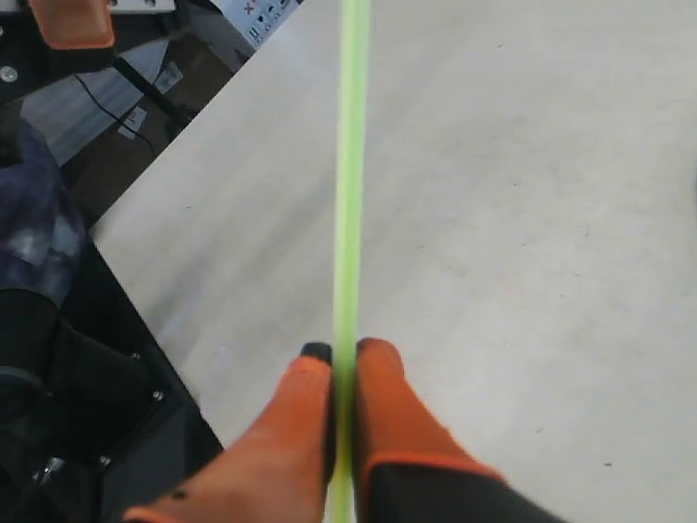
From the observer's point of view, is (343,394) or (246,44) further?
(246,44)

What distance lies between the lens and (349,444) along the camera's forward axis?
107 millimetres

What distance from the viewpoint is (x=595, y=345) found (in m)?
0.330

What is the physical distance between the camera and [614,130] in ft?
1.375

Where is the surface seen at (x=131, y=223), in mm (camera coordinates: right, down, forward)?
(-328, -23, 819)

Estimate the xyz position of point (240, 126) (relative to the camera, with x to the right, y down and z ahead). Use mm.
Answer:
(-161, -169, 810)

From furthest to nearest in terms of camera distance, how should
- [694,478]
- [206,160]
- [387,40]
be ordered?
[206,160] > [387,40] > [694,478]

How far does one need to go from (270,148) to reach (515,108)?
1.106 feet

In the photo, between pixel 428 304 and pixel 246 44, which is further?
pixel 246 44

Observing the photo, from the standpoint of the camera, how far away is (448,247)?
0.440m

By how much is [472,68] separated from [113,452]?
0.509 meters

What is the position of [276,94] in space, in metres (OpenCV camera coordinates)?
(-0.107, -0.217, 0.808)

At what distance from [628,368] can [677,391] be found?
1.06 inches

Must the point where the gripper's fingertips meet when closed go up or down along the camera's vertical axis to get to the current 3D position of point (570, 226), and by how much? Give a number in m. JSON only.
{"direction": "up", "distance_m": 0.041}

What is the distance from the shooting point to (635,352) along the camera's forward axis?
0.315 metres

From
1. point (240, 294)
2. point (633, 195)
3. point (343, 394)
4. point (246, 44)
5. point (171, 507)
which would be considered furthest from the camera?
point (246, 44)

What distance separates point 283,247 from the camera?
56.5 cm

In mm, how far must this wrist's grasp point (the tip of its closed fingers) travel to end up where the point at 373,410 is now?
35

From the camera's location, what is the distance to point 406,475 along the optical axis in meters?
0.068

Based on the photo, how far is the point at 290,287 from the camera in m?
0.521

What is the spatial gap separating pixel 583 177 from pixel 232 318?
34.6 cm

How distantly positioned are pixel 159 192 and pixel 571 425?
693 mm

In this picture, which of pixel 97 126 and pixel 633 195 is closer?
pixel 633 195

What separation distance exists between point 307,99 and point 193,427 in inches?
17.97

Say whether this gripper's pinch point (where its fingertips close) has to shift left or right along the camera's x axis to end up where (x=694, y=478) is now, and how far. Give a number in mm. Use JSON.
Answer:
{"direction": "right", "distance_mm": 171}

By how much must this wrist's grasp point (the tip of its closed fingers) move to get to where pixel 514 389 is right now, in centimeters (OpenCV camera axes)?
(10.6, 6.3, 22.0)

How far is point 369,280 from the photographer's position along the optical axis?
467 mm
